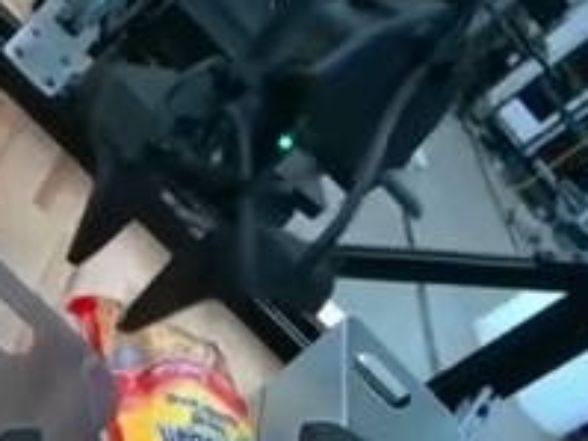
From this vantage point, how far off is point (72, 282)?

Roughly 23 in from the viewpoint.

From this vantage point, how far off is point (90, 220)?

Roughly 22 in from the viewpoint.

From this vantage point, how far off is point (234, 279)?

Roughly 19 in from the viewpoint.

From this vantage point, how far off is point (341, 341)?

Roughly 28 in from the viewpoint.

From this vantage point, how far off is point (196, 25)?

Roughly 26 in from the viewpoint.

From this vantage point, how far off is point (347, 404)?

Roughly 28 in from the viewpoint.

